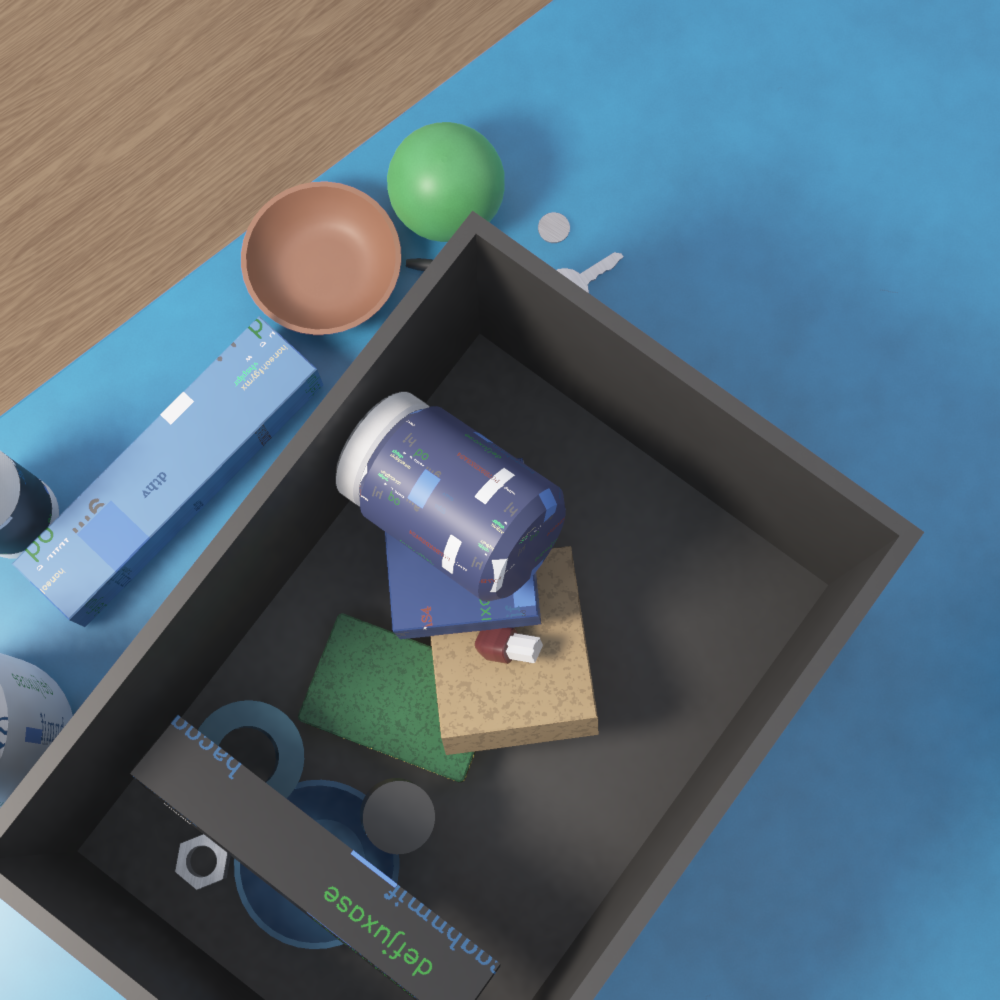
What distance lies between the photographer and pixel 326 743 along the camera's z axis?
35.67 inches

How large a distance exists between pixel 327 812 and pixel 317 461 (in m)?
0.208

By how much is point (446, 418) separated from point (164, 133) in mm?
1022

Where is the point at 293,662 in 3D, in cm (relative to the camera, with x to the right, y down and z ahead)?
(-11.4, 9.0, 91.4)

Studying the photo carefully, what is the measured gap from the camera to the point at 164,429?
90.5 cm

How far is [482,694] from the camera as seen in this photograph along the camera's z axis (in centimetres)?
85.3

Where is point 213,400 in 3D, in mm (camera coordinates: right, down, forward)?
(-158, -55, 908)

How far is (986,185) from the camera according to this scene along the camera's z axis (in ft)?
3.182

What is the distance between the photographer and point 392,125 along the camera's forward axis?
976mm

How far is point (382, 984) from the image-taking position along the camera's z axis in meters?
0.882

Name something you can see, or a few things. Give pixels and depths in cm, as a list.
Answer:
- box (517, 687): 85.4 cm
- coin (553, 227): 96.3 cm

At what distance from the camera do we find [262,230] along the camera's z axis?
94.5cm

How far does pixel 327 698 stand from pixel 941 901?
0.350m

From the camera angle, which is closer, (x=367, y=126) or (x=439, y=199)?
(x=439, y=199)

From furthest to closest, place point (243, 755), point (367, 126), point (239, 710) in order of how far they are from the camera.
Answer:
point (367, 126) > point (243, 755) > point (239, 710)

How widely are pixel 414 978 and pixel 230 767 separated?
132mm

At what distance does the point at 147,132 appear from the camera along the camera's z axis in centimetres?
170.9

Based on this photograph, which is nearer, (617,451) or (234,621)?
(234,621)
